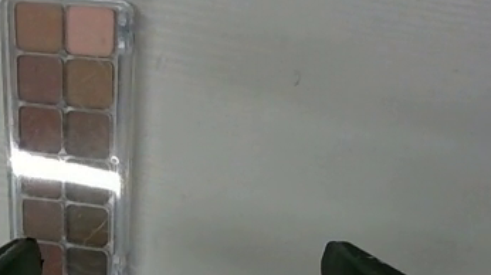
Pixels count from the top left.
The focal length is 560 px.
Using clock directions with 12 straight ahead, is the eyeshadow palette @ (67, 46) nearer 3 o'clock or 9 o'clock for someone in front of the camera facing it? 3 o'clock
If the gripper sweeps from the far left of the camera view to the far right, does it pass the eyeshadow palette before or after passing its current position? before
